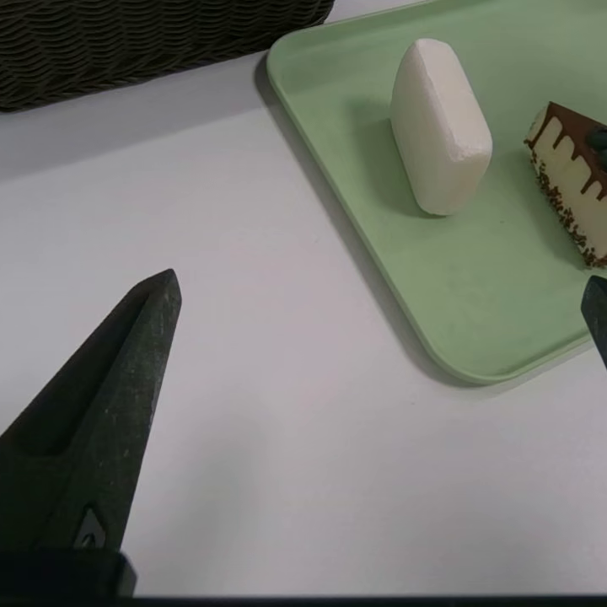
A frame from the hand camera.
Could you estimate how far the white soap bar located at 437,119 is from the camera? Roughly is fine. Reply in plain English. Answer: It's 281 millimetres away.
dist the white soap bar located at 437,119 to the dark basket located at 32,53? Roughly is fine. Reply in plain English. Answer: My estimate is 218 millimetres.
Quick question, how long is the white soap bar located at 437,119? Roughly is fine. Reply in plain English. Answer: It's 93 millimetres long.
How far is the dark basket located at 32,53 from where the picture was taken? Roughly is fine. Reply in plain English. Answer: Looks like 288 millimetres.
